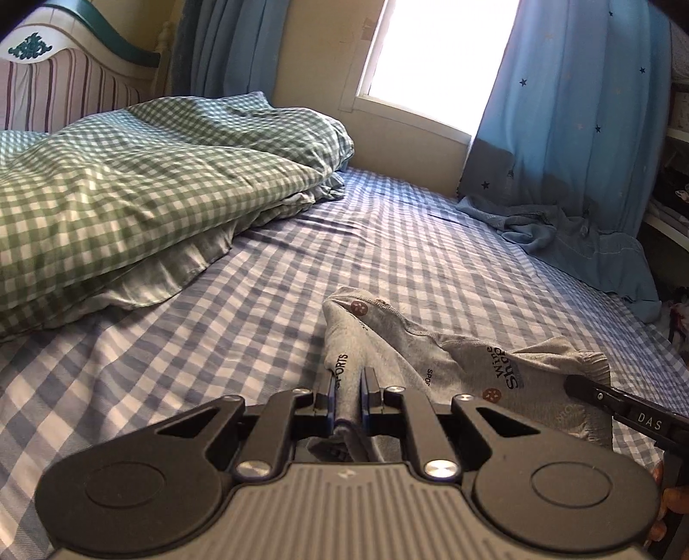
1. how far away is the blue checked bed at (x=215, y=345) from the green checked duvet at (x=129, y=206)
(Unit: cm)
approx 17.9cm
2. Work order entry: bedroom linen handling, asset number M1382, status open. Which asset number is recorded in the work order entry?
Asset number M1382.
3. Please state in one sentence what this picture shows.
The picture shows a gripper holding a grey printed garment above a bed with a checked sheet, with a bunched duvet and a bright window beyond.
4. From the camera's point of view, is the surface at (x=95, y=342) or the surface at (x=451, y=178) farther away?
That's the surface at (x=451, y=178).
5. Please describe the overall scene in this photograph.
The scene is a bedroom in which a bed is covered with a blue and white checked sheet and a green and white checked duvet lies bunched on the left. In the foreground, a dark gripper holds a grey printed garment, and another tool grasps the garment from the right. Blue curtains hang beside a bright window at the back.
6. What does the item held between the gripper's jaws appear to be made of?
It appears to be made of soft fabric.
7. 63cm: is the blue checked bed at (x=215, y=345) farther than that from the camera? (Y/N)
N
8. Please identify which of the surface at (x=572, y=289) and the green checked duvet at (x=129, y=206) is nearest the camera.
The green checked duvet at (x=129, y=206) is closest.
